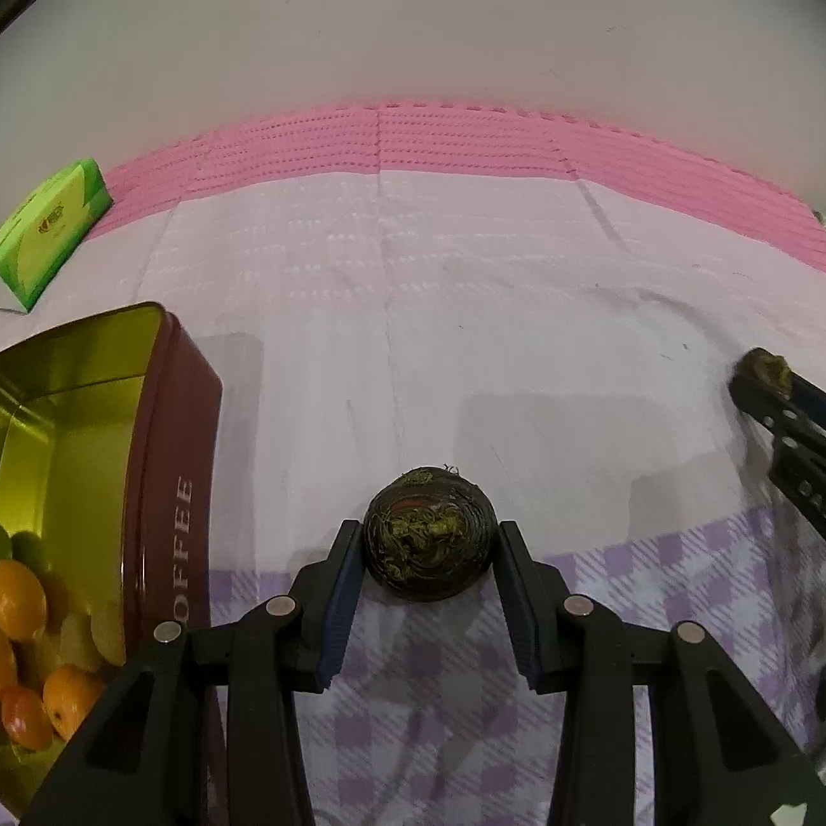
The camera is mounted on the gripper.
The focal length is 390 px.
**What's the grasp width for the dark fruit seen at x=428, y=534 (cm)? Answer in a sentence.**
That'd be about 4.0 centimeters.

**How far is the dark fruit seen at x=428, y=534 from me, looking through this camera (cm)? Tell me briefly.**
About 10.1 centimeters.

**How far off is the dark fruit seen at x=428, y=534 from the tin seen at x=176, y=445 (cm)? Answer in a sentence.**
It's about 9.0 centimeters.

